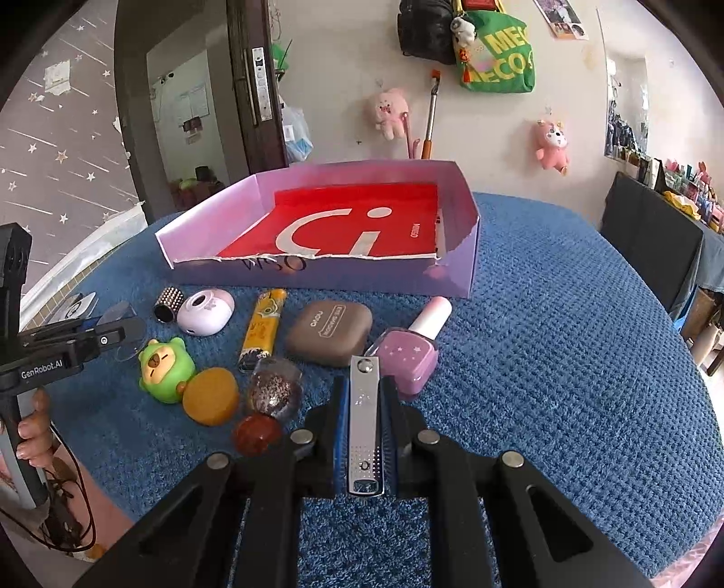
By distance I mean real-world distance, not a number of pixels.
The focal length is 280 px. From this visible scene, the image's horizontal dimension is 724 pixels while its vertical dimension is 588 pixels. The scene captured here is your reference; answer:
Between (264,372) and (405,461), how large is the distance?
9.2 cm

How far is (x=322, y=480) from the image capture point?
0.061 meters

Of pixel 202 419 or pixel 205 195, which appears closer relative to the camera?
pixel 202 419

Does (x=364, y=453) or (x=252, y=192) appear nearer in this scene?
(x=364, y=453)

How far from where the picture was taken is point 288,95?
3.299ft

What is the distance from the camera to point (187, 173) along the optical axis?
3.523 meters

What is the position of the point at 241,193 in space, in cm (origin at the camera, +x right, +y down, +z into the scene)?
(-18.1, -17.9, 35.7)

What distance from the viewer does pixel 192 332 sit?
0.189 m

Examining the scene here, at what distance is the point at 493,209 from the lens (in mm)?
351

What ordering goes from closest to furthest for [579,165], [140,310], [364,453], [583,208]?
[364,453] < [140,310] < [579,165] < [583,208]

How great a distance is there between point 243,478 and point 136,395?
17.0 cm

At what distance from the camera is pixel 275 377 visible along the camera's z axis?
0.433ft

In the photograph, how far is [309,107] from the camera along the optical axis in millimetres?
1038

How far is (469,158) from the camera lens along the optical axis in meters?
1.018

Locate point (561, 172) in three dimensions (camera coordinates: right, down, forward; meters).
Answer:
(0.857, -0.613, 0.850)

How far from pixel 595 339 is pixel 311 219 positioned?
34.7 centimetres

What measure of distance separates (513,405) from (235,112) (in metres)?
1.605

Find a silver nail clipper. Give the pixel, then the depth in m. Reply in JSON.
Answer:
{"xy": [364, 421], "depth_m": 0.099}

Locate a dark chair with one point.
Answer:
[652, 244]
